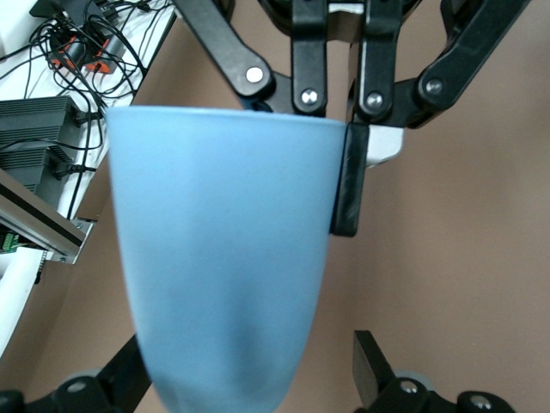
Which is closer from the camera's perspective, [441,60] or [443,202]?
[441,60]

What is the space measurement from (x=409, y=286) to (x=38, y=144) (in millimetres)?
652

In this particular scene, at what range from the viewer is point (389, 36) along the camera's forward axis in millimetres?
116

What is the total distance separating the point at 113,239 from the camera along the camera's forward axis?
0.524m

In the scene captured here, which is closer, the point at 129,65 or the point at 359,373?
the point at 359,373

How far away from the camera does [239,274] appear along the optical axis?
103 millimetres

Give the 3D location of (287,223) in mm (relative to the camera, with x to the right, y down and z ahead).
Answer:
(3, 4, 103)

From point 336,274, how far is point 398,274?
9.2 centimetres

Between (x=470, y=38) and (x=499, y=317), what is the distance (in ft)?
1.583

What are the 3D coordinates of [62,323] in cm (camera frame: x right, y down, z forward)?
(-30.4, 16.0, 46.6)

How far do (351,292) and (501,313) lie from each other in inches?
8.48

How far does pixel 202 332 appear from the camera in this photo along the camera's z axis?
108 mm

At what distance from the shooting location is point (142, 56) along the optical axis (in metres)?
0.737

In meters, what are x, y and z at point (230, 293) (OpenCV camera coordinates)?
(-0.015, 0.026, 0.105)

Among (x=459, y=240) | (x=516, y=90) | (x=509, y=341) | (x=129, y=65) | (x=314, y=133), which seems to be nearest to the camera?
(x=314, y=133)

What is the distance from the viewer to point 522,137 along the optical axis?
599 millimetres

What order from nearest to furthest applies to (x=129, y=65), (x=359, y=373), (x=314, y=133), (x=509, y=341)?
(x=314, y=133) → (x=359, y=373) → (x=509, y=341) → (x=129, y=65)

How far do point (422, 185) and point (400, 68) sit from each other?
0.276m

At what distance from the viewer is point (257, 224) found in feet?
0.326

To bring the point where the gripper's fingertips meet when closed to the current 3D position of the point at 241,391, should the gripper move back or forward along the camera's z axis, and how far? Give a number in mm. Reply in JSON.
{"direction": "back", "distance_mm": 46}

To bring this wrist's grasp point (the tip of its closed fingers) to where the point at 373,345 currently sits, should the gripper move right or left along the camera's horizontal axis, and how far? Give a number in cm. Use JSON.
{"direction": "right", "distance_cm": 4.9}

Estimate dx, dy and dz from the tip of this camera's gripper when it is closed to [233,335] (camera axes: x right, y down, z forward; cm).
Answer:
(-0.4, -2.1, -5.4)

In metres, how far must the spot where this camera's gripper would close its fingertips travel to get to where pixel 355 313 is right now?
0.338

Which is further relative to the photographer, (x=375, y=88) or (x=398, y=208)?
(x=398, y=208)

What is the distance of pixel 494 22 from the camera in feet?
0.371

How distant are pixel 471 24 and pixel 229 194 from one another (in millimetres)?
102

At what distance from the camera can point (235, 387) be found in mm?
117
